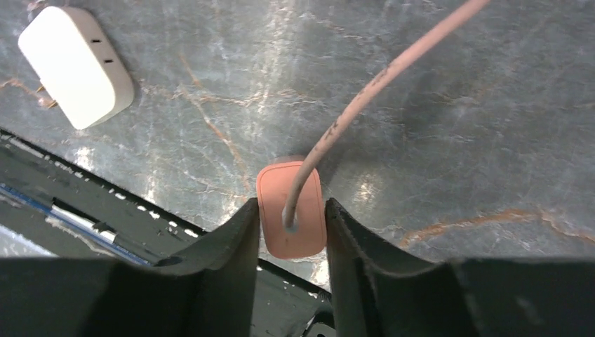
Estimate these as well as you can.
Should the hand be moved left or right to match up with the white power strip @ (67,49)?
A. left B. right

A

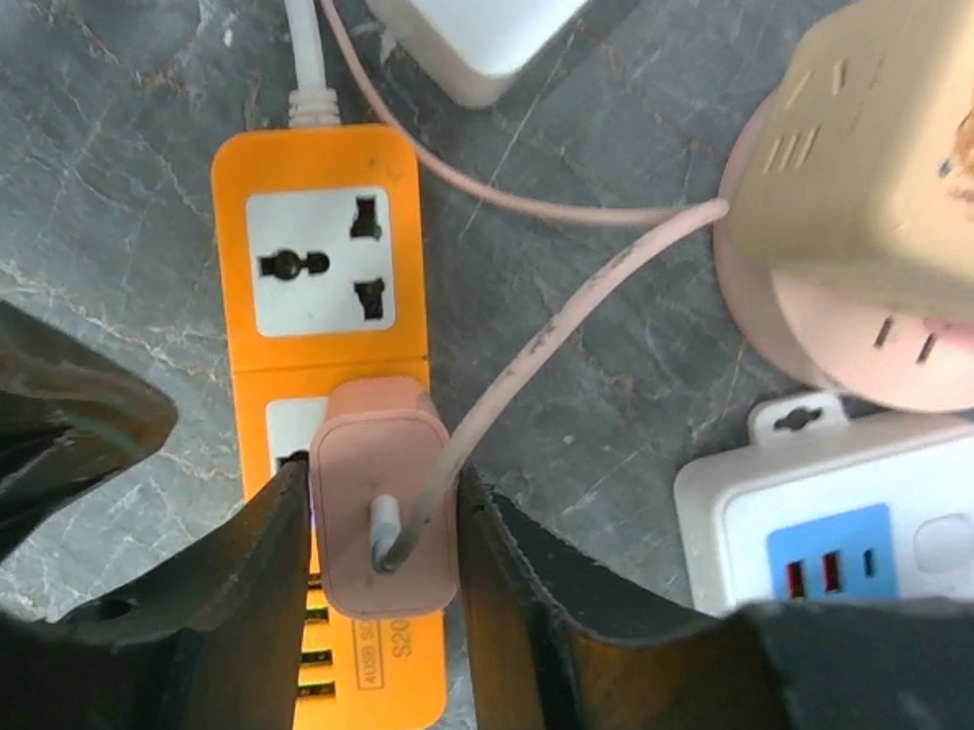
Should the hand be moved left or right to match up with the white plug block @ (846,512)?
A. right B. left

A

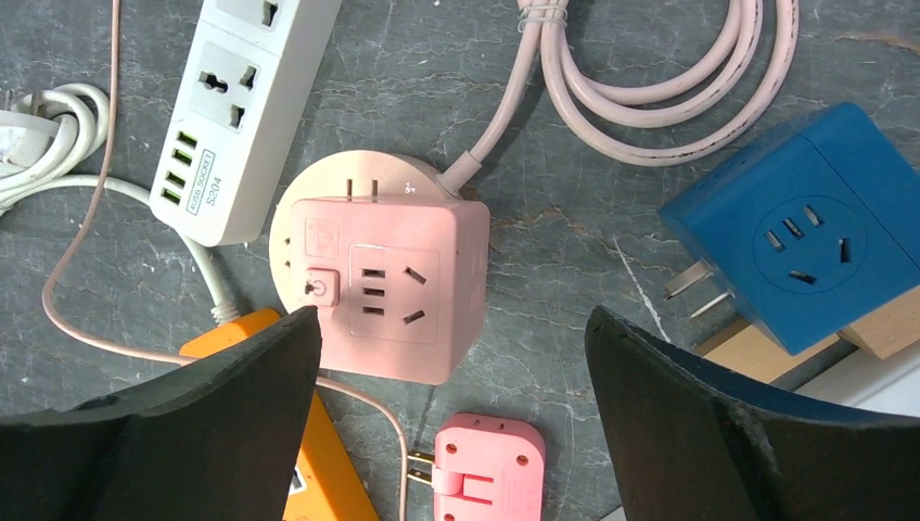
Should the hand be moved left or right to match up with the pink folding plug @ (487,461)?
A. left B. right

B

